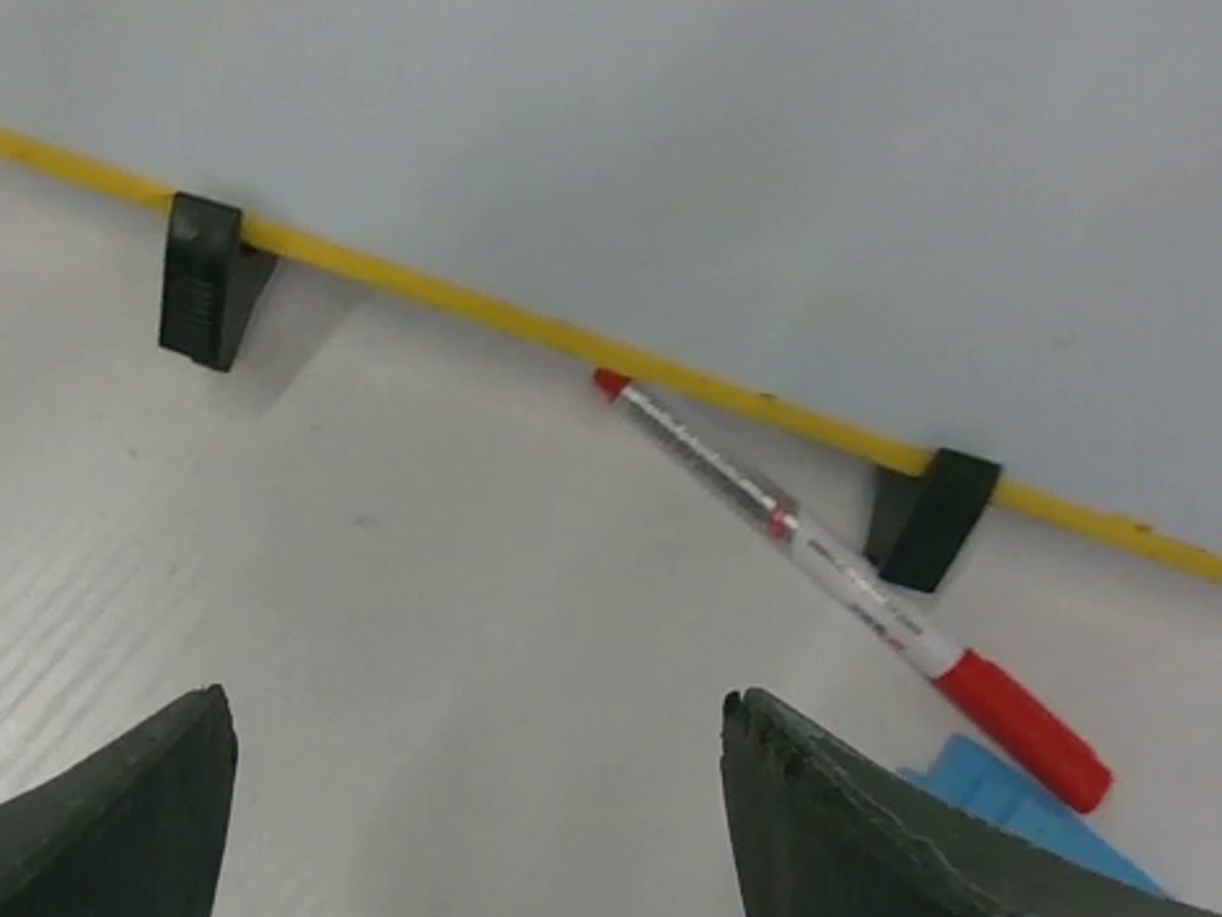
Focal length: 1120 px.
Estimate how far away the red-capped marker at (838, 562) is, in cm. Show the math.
Physical size ~ 12.9 cm
Edges: (647, 392), (1101, 797)
Size in pixels = sqrt((1101 - 647)**2 + (797 - 392)**2) = 608 px
Distance = focal length * physical size / size in pixels = 1120 * 12.9 / 608 = 23.8 cm
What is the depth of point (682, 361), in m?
0.224
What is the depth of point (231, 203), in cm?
22.9
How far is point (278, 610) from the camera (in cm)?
23.2
